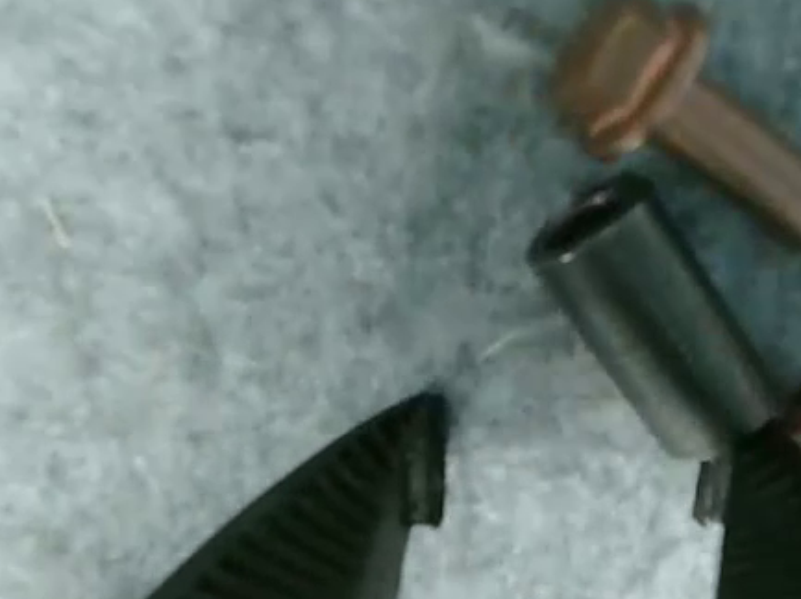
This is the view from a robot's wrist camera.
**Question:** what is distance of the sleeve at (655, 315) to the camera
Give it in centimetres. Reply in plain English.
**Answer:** From where the picture was taken, the sleeve at (655, 315) is about 10.8cm away.

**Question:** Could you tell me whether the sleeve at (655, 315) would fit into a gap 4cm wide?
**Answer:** yes

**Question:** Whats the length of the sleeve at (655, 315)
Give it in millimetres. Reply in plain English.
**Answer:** Judging from the image, the sleeve at (655, 315) is about 40mm long.

